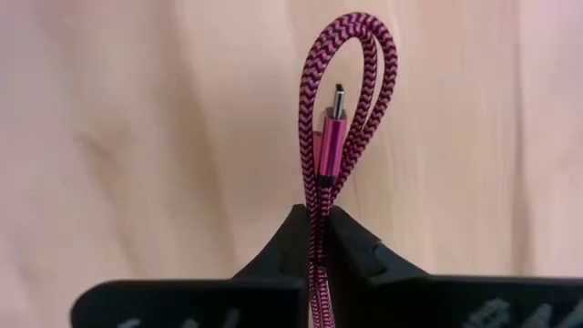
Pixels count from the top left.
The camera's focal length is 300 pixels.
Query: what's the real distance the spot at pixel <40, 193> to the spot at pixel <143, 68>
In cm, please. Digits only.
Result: 6.8
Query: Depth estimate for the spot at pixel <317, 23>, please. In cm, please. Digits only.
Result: 11.4
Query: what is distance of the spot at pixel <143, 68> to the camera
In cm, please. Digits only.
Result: 11.4
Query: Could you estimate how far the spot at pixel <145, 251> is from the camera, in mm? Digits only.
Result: 128
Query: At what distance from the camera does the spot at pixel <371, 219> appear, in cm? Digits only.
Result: 13.2
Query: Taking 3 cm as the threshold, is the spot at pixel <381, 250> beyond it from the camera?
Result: Yep
